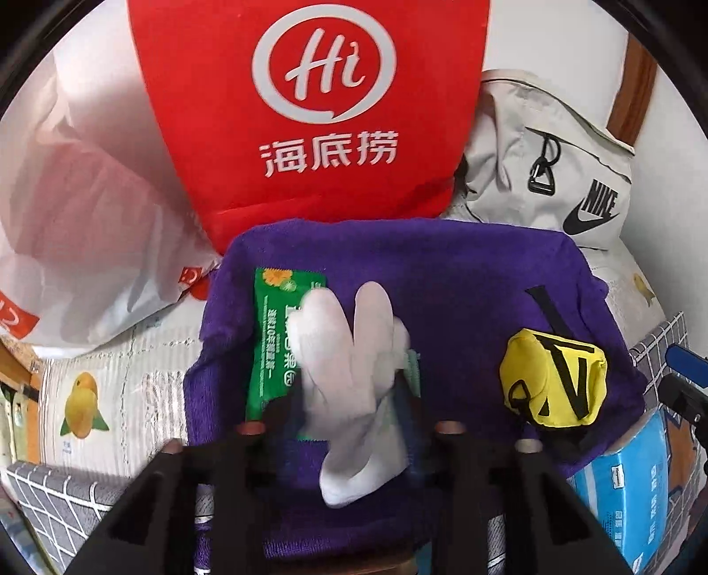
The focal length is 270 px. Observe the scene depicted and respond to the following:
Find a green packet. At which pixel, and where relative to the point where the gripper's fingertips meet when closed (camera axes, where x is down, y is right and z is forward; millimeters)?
(270,336), offset (-15, -52, 44)

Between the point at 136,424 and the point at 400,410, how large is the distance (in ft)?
0.645

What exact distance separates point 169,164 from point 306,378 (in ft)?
0.645

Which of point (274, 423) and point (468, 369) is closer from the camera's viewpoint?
point (274, 423)

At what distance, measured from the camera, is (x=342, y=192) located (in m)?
0.198

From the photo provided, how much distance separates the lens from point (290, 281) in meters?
0.202

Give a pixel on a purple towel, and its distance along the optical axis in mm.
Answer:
(443, 274), 218 mm

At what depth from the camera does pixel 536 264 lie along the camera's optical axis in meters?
0.224

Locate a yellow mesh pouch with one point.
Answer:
[553, 385]

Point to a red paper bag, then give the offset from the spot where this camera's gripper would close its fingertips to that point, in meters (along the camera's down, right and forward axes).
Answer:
(310, 111), offset (-0.157, -0.024, 0.006)

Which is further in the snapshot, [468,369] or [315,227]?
[315,227]

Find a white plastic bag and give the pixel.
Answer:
(89, 221)

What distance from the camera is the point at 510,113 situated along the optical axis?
0.171 meters

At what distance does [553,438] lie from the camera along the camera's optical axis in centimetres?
13.2

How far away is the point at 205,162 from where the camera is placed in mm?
151

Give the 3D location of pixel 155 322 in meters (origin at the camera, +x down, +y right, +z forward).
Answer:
(0.013, -0.170, 0.194)

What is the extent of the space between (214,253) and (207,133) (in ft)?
0.394

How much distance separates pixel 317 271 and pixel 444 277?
4.10 inches

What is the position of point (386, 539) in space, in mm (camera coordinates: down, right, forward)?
(106, 17, 90)

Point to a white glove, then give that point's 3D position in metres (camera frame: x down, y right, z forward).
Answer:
(350, 367), at (0.027, 0.000, 0.119)

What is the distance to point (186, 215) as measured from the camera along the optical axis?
20.4 cm

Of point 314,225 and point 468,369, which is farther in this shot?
point 314,225

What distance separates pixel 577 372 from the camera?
0.505ft
